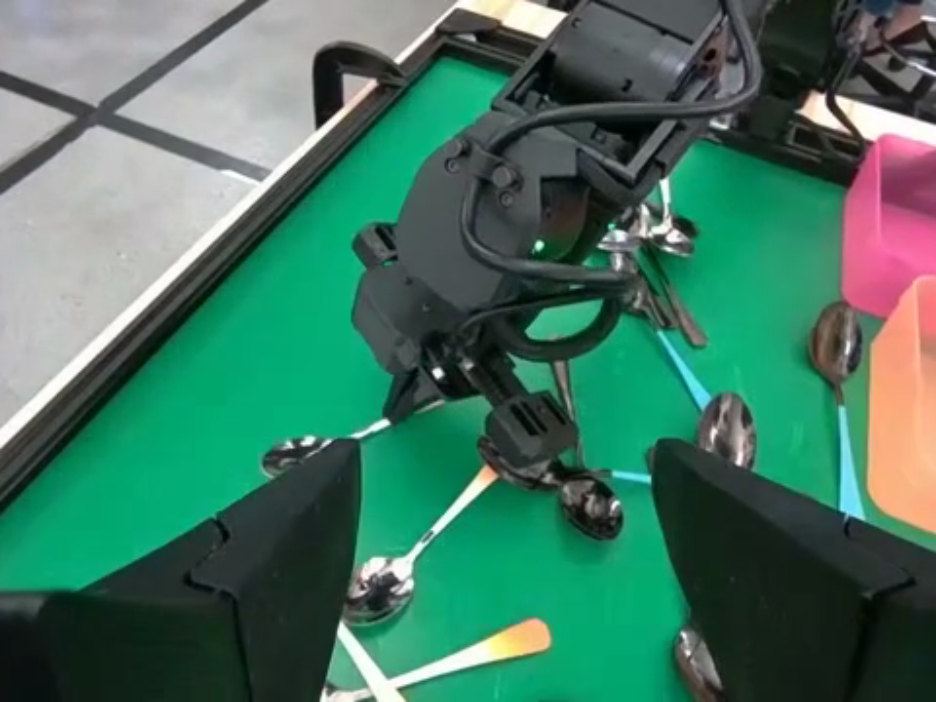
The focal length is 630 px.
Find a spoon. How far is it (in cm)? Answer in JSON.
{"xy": [381, 584], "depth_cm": 35.3}
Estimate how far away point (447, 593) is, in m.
0.36
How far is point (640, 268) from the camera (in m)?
0.53
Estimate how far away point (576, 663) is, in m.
0.35
